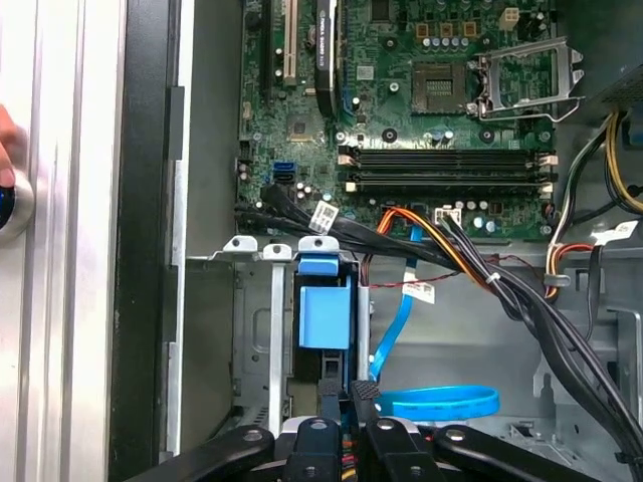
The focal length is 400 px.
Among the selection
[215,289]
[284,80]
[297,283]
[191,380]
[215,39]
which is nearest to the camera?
[297,283]

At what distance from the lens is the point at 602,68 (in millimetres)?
256

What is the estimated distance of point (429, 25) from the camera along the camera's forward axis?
31.5 centimetres

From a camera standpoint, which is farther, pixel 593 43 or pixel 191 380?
pixel 593 43

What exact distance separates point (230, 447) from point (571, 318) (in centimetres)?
23.7

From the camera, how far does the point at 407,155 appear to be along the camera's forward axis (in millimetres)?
303

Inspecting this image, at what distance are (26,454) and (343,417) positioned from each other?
0.34m

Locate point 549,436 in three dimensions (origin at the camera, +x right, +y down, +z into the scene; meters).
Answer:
(0.173, 0.144, 0.297)

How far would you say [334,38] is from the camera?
0.821ft

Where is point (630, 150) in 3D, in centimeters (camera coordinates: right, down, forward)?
(24.3, -7.5, 30.7)

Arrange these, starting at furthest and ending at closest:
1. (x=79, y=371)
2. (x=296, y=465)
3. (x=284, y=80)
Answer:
(x=79, y=371) > (x=284, y=80) > (x=296, y=465)

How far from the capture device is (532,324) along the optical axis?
0.761ft

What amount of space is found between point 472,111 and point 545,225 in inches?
4.05

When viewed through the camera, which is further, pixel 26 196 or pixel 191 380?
pixel 26 196

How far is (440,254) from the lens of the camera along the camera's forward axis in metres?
0.26

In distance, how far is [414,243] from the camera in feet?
0.85

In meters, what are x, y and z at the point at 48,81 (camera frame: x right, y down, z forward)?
(-0.246, -0.149, 0.359)

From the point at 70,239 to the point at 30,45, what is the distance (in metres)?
0.18

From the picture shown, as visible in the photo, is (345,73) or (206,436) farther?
(345,73)

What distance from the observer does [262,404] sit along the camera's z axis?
1.055ft

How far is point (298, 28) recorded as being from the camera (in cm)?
31.7

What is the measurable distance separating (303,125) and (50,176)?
0.23m
